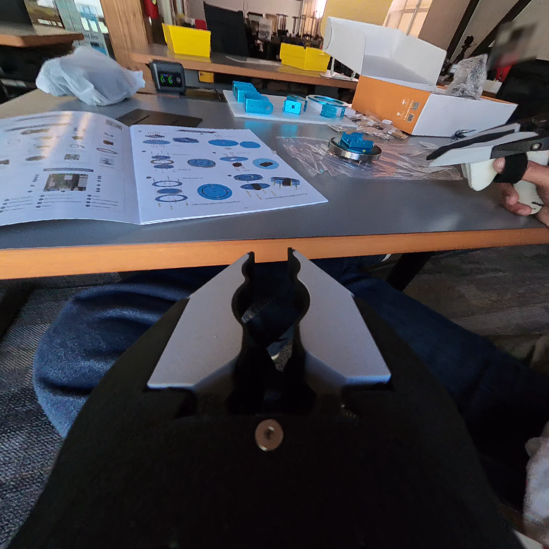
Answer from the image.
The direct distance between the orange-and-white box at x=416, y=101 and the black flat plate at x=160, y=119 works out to 0.589 meters.
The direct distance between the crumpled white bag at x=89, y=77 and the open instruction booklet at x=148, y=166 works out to 0.312 meters.
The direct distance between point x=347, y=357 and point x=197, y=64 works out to 1.521 meters.
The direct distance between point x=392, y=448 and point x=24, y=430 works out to 1.066 meters.
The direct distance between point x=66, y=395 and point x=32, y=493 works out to 0.772 meters.
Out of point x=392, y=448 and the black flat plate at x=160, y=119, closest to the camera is point x=392, y=448.
